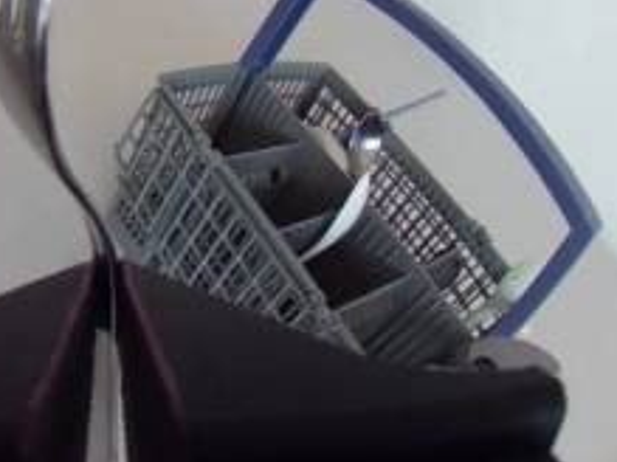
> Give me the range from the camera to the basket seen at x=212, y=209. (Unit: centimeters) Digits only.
31.9
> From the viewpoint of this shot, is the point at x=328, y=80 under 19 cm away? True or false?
false
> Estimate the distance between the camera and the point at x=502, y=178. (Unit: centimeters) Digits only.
73.4
